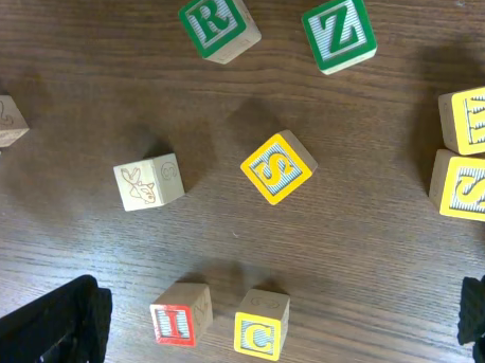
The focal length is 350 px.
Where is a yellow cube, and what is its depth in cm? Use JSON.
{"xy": [281, 166], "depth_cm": 19.0}
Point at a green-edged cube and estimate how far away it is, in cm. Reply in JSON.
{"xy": [337, 23], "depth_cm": 16.8}
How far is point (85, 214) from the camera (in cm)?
26.8
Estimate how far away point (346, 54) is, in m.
0.170
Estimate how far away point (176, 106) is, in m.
0.231
